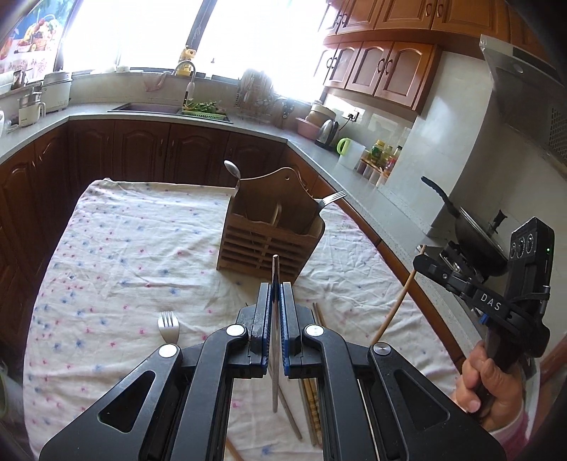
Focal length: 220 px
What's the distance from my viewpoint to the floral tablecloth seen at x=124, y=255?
12.3 in
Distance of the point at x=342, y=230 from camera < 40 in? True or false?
true
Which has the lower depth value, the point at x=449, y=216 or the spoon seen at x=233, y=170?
the spoon seen at x=233, y=170
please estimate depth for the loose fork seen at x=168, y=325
9.7 in
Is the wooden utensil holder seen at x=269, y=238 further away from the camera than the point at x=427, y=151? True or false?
false
